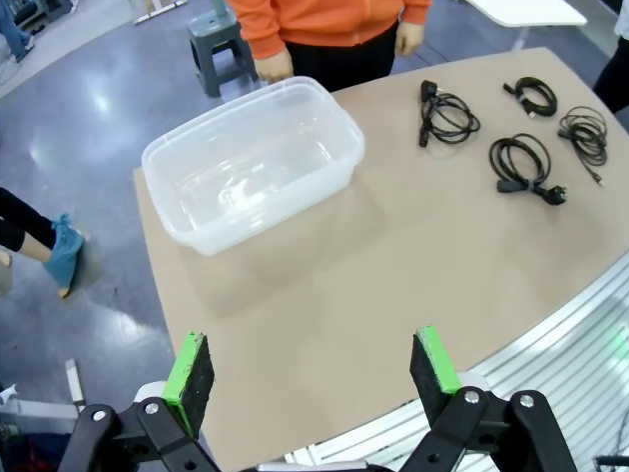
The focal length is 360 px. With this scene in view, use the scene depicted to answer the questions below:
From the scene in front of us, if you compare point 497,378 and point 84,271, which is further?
point 84,271

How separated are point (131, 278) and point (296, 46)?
1283 millimetres

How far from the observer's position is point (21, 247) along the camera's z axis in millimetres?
1216

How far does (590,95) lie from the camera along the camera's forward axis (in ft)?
2.507

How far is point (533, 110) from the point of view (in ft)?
2.329

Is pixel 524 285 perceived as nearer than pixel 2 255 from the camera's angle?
Yes

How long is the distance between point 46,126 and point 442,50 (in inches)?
113.62

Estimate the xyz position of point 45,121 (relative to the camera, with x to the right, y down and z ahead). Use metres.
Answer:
(-2.018, -0.877, 2.095)

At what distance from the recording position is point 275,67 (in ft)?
2.499

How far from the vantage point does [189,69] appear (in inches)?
85.08

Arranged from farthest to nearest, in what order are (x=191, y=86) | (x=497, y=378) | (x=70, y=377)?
(x=191, y=86) > (x=70, y=377) > (x=497, y=378)

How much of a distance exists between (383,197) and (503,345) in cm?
32.6

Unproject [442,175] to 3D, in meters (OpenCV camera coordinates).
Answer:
(0.241, -0.114, 0.647)

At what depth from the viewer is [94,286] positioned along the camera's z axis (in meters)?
1.539

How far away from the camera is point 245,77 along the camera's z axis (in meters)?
2.081

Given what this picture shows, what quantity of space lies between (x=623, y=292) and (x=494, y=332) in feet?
1.686

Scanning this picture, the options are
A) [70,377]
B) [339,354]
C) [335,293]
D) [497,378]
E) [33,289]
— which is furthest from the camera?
[33,289]

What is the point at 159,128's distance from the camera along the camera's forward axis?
1.937 meters

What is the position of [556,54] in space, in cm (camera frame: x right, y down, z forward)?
(195.7, -147.9, 220.2)

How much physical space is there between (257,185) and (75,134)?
2.103m

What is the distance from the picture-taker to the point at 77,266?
1588 mm

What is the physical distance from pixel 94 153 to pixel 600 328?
248.2 centimetres

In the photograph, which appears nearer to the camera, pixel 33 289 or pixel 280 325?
pixel 280 325
